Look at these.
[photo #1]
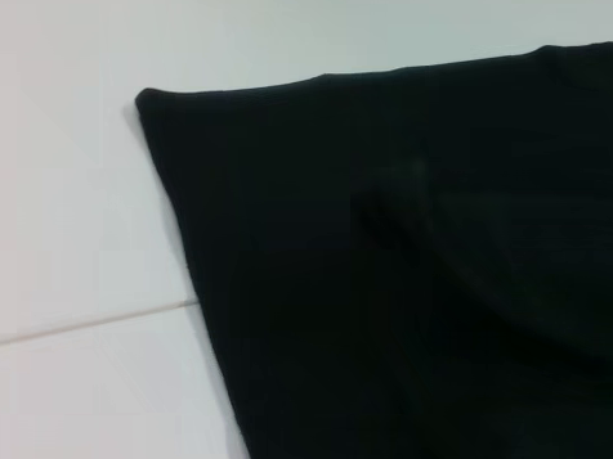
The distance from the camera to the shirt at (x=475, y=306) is thirty-two centimetres.
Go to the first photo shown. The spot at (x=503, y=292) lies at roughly thirty-two centimetres from the camera.
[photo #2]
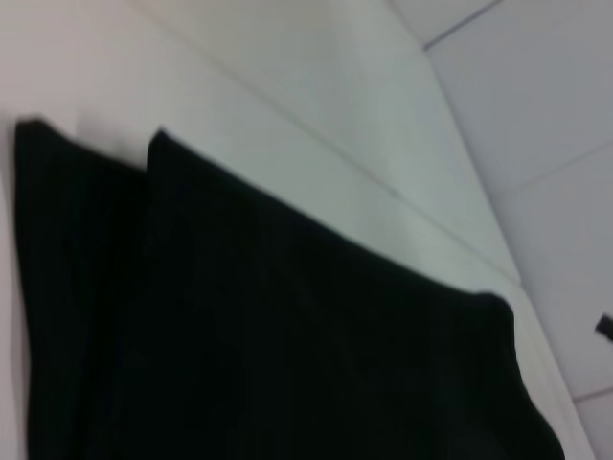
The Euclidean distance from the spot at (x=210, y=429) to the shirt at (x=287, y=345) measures nine centimetres.
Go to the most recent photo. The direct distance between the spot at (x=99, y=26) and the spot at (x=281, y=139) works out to seventeen centimetres.
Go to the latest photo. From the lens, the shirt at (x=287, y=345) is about thirty-four centimetres away.
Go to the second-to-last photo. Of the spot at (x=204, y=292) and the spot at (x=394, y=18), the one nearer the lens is the spot at (x=204, y=292).
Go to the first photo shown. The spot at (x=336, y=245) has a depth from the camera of thirty-five centimetres.
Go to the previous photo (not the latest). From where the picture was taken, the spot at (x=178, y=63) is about forty-seven centimetres away.
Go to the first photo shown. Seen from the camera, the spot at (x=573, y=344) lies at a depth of thirty-one centimetres.
